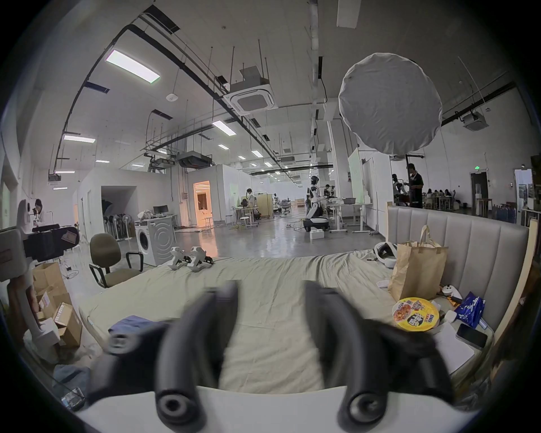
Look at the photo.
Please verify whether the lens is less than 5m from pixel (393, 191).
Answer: yes
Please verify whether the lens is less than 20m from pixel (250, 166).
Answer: yes
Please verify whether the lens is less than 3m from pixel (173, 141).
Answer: no
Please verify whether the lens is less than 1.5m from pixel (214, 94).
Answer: no
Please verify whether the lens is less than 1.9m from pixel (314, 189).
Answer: no
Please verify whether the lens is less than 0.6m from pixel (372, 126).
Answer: no
